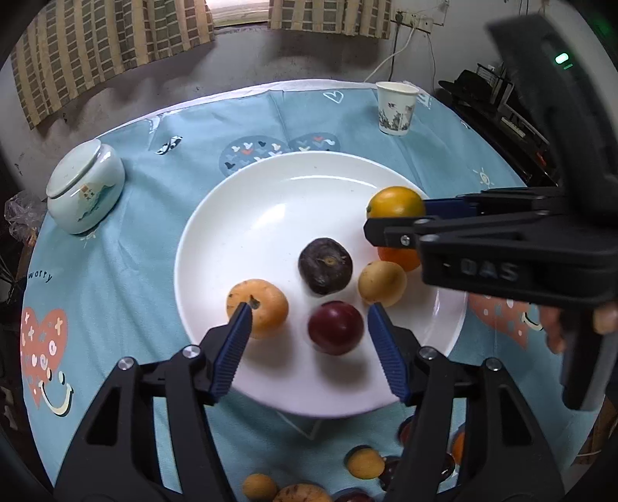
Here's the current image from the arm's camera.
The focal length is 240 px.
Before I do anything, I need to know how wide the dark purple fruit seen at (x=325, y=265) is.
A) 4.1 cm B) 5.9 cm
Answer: A
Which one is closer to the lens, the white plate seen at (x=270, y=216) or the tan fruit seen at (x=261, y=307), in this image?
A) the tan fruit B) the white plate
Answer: A
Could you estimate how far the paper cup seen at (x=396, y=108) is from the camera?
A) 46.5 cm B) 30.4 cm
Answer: B
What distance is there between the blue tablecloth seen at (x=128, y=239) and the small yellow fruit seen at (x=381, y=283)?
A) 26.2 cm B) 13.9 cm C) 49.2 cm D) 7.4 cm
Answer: A
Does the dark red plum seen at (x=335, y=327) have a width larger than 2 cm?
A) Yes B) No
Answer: A
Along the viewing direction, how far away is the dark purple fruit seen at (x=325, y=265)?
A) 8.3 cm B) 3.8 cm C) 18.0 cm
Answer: C
